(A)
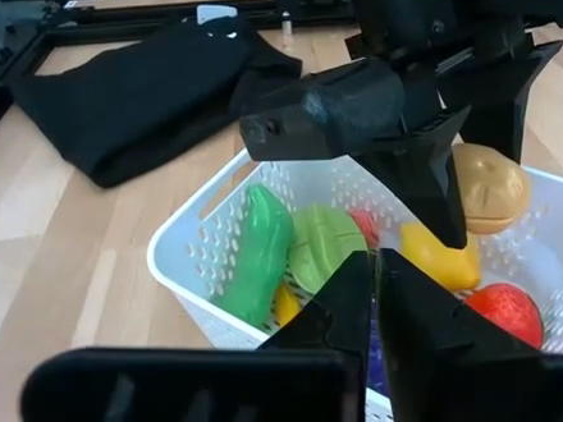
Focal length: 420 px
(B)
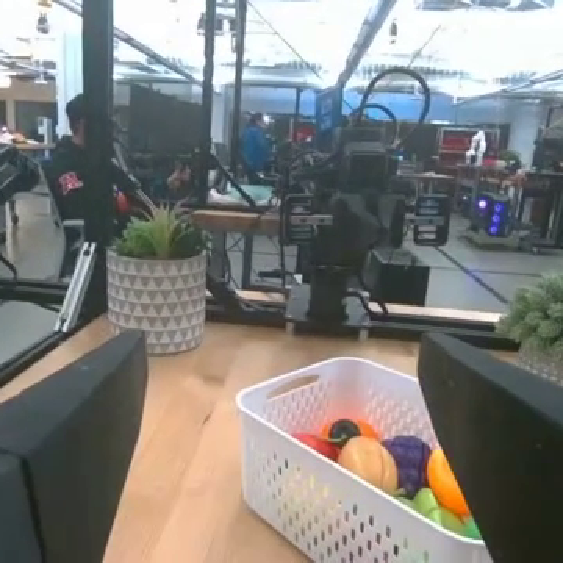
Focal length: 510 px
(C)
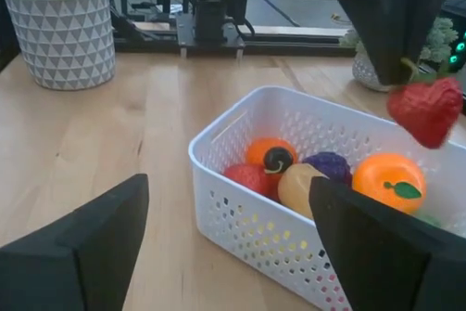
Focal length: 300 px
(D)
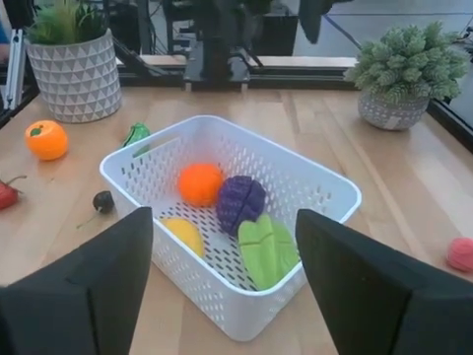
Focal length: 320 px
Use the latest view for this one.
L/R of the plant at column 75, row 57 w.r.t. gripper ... left
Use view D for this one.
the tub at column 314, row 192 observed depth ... 0.292m
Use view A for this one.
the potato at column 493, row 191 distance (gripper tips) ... 0.094m
